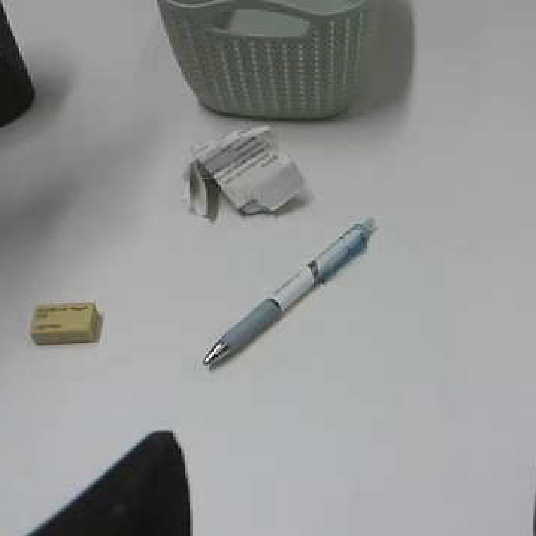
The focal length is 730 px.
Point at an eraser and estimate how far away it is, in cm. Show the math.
Pixel: (58, 321)
Edge pixels: (65, 305), (67, 342)
Size in the image = sqrt((67 - 65)^2 + (342 - 305)^2) = 37 px
Actual size: about 2.1 cm
Depth = focal length * actual size / size in the image = 730 * 2.1 / 37 = 41.4 cm
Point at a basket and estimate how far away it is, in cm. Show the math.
Pixel: (257, 58)
Edge pixels: (178, 59), (368, 59)
Size in the image = 368 - 178 = 190 px
Actual size: about 12.8 cm
Depth = focal length * actual size / size in the image = 730 * 12.8 / 190 = 49.2 cm
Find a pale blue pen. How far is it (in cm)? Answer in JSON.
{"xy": [350, 245], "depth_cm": 44.8}
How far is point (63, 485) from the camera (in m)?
0.356
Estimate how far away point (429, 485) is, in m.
0.360
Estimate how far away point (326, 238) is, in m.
0.463
